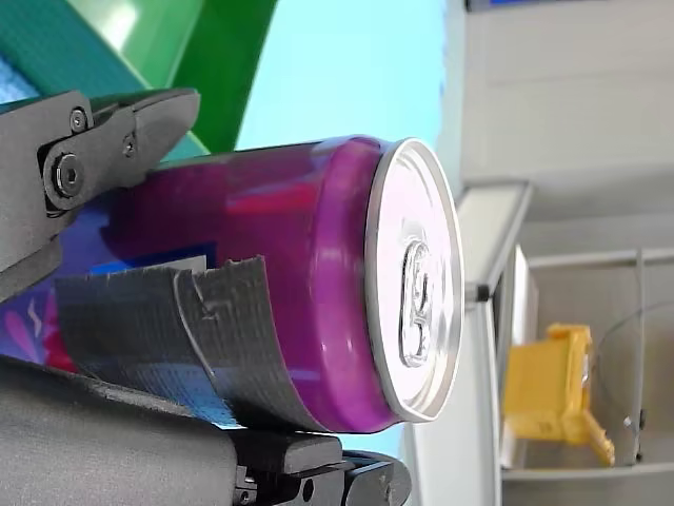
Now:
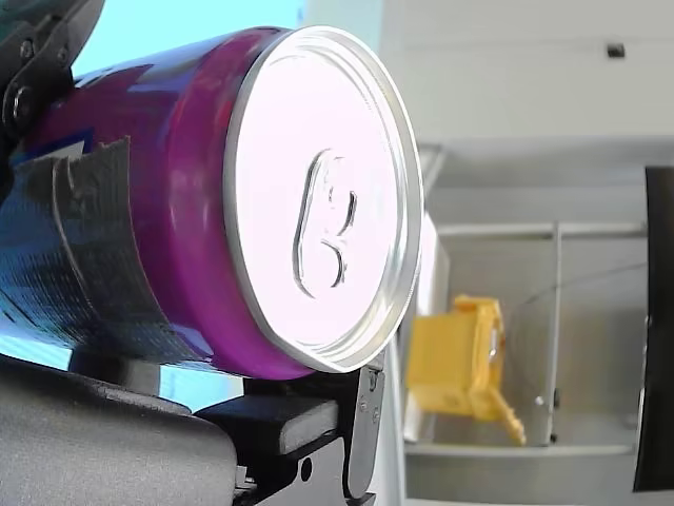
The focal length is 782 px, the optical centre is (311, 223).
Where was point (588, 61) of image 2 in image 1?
[660, 89]
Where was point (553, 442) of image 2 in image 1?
[638, 461]
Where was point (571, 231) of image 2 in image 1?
[653, 257]
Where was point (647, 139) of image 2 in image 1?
out of view
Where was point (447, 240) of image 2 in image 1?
[536, 272]
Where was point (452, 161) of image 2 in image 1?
[539, 195]
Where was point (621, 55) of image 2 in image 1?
out of view
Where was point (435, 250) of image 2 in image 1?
[526, 281]
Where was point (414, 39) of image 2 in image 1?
[496, 75]
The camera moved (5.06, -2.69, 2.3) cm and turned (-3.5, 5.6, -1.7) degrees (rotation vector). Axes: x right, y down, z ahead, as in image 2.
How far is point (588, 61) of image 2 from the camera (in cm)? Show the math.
Same point in image 1: (660, 89)
Lens distortion: too large to triangulate
Estimated depth: about 210.3 cm
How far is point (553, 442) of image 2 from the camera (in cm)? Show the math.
Same point in image 1: (638, 461)
Lens distortion: too large to triangulate
Estimated depth: about 196.5 cm
